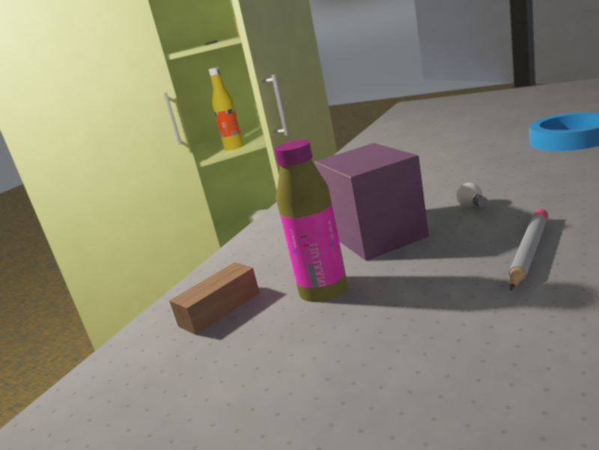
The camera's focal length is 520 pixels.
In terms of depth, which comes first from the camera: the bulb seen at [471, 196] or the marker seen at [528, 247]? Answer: The marker.
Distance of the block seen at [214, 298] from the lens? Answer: 17.9 inches.
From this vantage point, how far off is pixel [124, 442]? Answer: 13.4 inches.
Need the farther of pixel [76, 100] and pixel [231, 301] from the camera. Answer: Pixel [76, 100].
